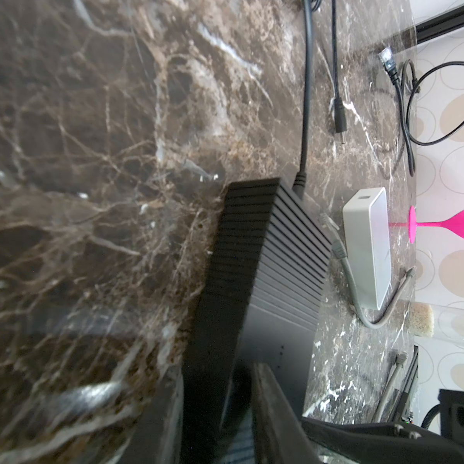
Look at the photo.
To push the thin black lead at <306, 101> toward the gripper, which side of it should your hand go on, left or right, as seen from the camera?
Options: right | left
right

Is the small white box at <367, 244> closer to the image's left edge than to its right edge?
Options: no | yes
no

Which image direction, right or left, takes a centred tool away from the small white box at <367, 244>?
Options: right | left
left

